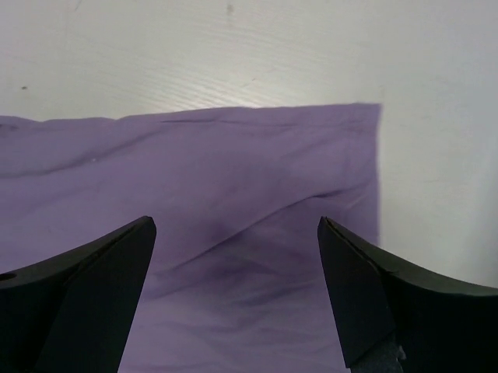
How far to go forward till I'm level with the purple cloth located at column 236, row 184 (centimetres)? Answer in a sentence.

Depth-wise, along the approach, the purple cloth located at column 236, row 184 lies in front of the fingers by 7 centimetres.

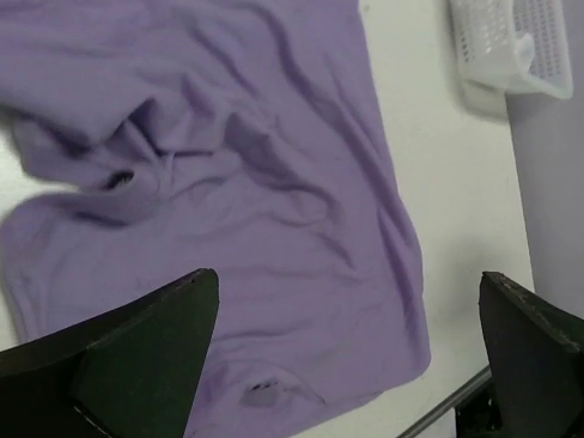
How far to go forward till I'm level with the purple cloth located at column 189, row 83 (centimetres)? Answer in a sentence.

Depth-wise, along the approach, the purple cloth located at column 189, row 83 lies in front of the fingers by 21 centimetres.

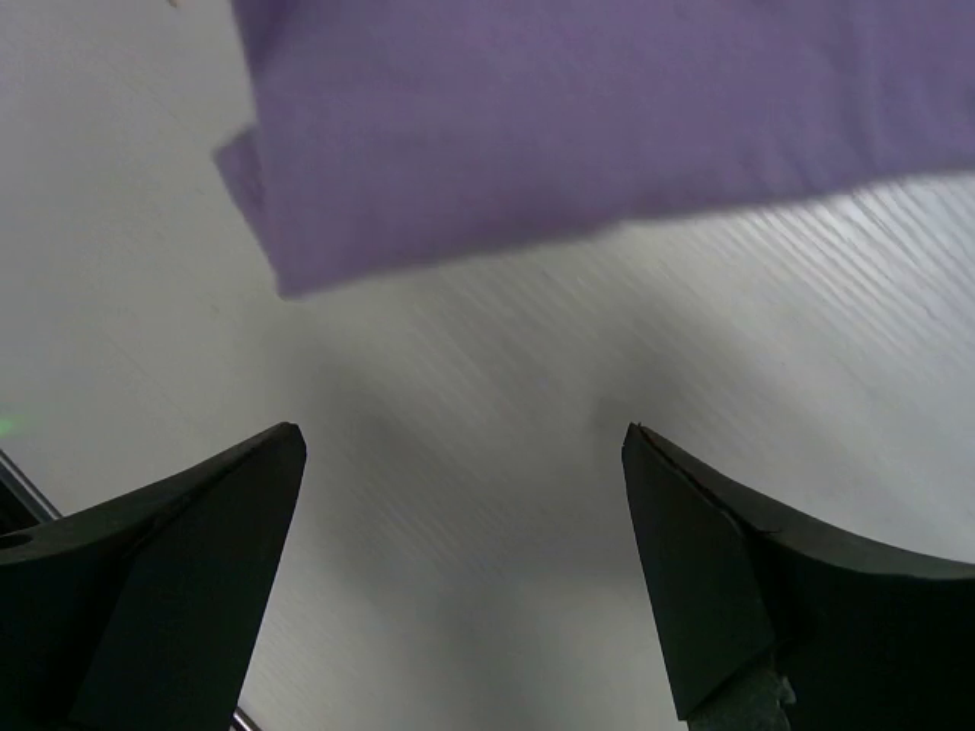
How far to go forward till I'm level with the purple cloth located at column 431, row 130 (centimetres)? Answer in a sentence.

Depth-wise, along the approach, the purple cloth located at column 431, row 130 lies in front of the fingers by 9 centimetres.

